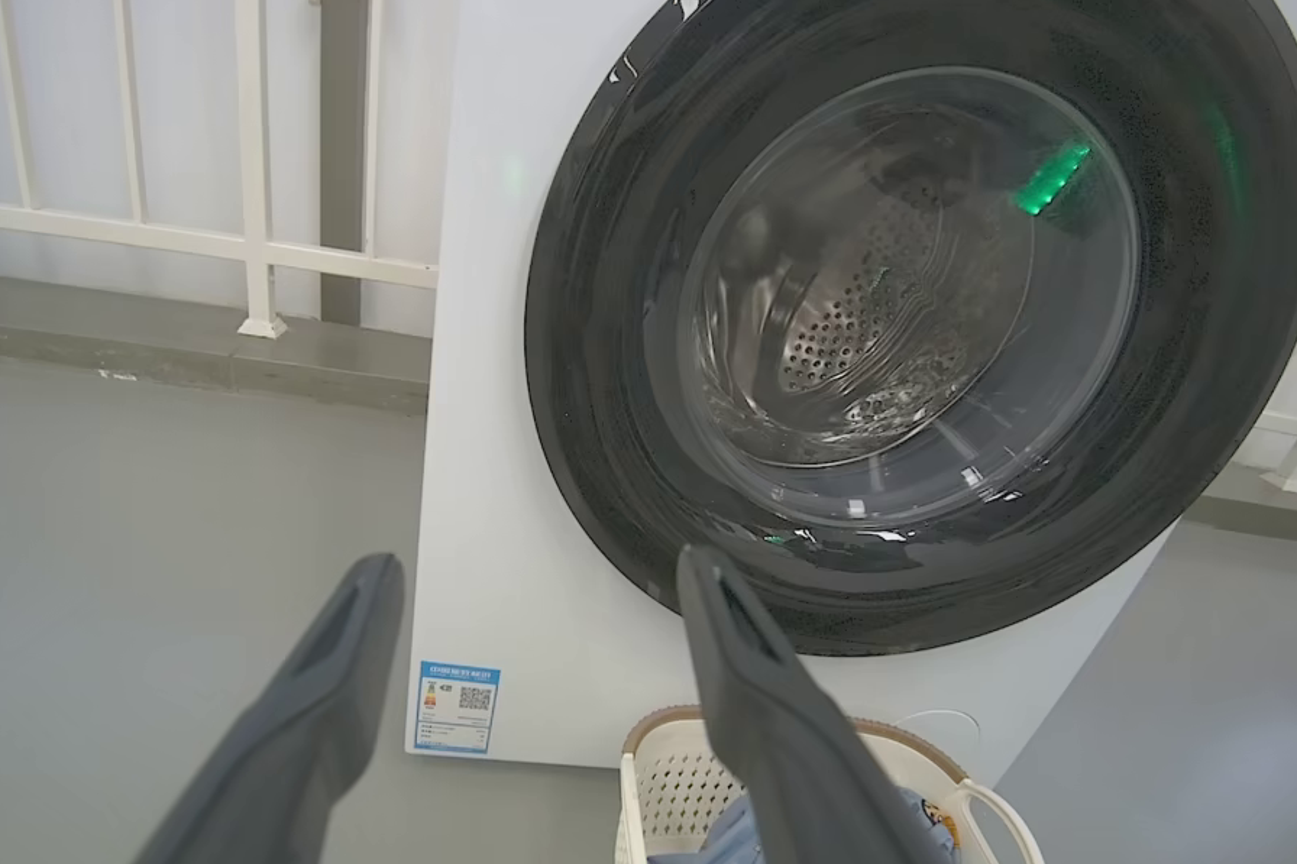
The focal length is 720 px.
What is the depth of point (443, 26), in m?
0.925
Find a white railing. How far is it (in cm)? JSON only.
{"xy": [251, 246], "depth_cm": 107.3}
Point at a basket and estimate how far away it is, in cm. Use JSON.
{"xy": [682, 785], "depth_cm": 57.7}
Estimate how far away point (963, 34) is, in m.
0.346
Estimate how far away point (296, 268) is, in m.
1.085
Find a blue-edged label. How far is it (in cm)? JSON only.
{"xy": [456, 698], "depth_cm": 57.0}
